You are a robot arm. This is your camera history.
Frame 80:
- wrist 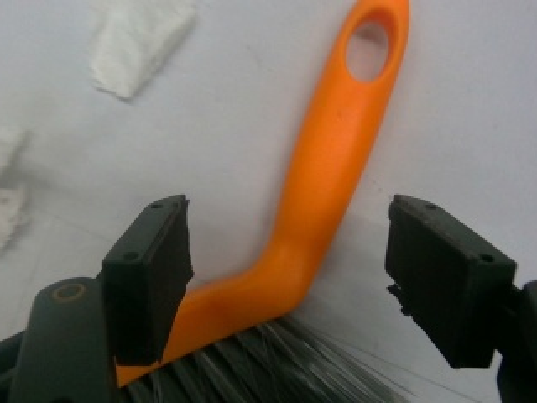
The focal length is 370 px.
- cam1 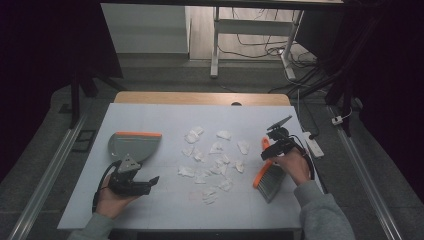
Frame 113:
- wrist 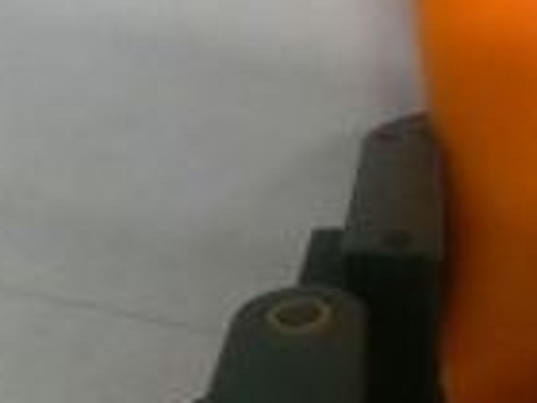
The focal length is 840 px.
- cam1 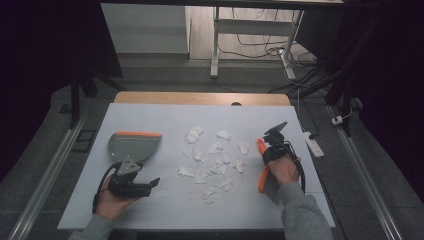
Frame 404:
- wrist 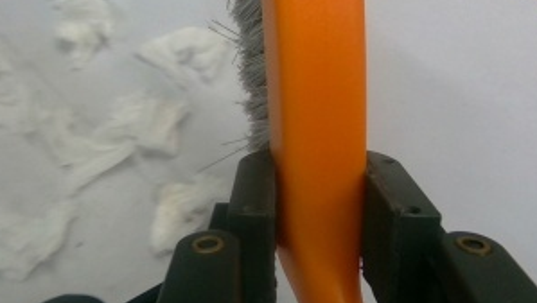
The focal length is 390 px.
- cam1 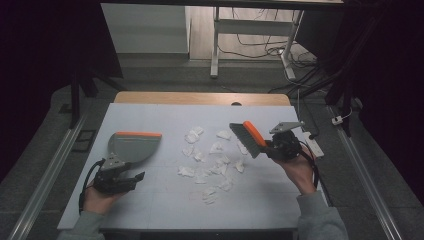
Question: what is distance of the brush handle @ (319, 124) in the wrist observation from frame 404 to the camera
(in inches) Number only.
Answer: 3.5

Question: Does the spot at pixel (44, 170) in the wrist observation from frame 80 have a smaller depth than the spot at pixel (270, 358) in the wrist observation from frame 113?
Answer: no

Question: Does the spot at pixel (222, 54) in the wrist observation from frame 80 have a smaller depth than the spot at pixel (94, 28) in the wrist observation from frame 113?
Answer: no

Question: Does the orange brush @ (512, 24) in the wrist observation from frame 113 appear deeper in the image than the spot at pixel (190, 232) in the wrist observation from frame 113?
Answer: no

